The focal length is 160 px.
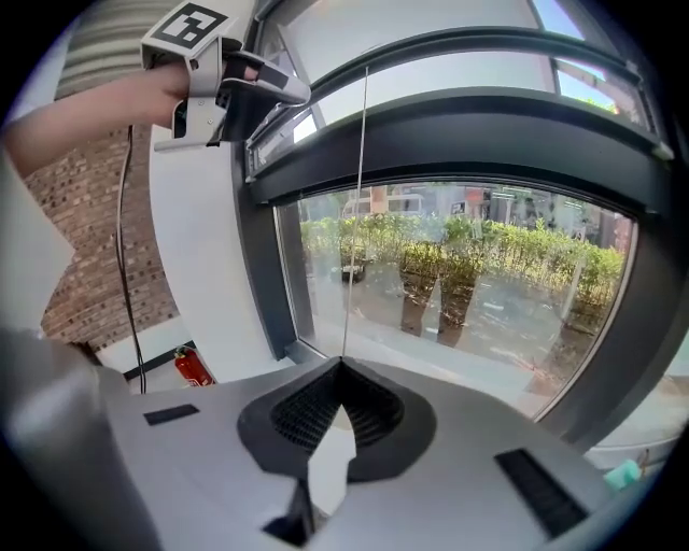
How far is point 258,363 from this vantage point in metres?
0.596

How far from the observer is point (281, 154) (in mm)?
281

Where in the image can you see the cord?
(356,216)

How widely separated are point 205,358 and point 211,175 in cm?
58.9

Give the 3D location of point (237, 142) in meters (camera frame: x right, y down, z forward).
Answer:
(-0.327, -0.413, 0.360)

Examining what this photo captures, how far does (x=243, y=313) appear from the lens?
1.732 feet

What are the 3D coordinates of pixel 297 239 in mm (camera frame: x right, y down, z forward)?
(-162, -132, 549)

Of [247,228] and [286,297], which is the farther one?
[286,297]

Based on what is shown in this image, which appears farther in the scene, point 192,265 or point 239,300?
point 239,300

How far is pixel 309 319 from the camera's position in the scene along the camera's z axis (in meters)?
0.649

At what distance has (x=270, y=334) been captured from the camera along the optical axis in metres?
0.592

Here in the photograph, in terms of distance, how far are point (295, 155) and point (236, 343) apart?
0.623 meters

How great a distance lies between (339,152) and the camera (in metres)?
0.226

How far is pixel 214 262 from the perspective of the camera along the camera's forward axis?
1.390 feet

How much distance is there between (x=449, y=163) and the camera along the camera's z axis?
0.152m

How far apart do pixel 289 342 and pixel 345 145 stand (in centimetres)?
71.0

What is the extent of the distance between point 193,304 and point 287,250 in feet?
1.183
